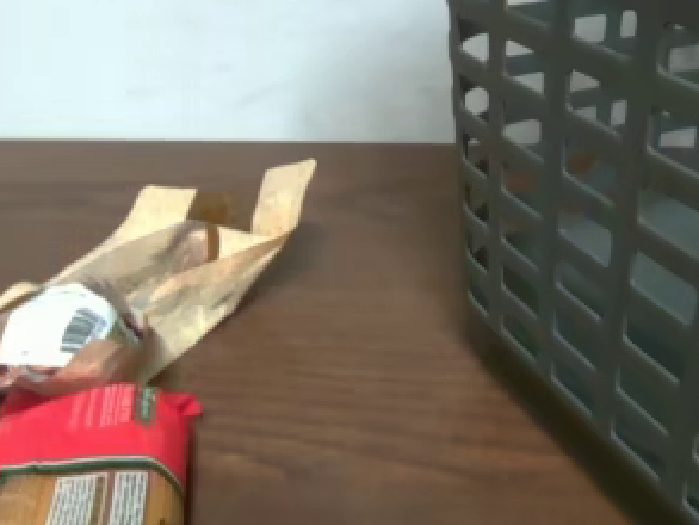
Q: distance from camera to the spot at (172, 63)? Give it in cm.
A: Approx. 60 centimeters.
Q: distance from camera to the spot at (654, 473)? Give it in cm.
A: Approx. 28 centimeters.
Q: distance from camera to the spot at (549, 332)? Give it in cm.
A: Approx. 30 centimeters.
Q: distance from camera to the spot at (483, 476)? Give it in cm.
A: Approx. 32 centimeters.
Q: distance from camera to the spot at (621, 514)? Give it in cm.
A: Approx. 30 centimeters.
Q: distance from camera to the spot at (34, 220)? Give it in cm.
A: Approx. 52 centimeters.
